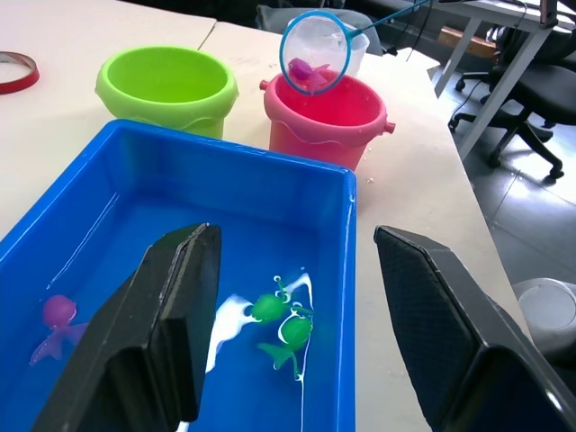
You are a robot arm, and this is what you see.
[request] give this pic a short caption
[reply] toy fishing game on a table
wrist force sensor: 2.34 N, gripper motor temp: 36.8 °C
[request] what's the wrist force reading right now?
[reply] 2.34 N
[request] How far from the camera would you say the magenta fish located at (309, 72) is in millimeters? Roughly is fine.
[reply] 335 mm
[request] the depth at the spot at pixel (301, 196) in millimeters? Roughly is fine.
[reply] 272 mm
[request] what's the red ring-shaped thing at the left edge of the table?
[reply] looks like a roll of tape
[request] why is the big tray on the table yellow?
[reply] the big tray is actually blue, not yellow.
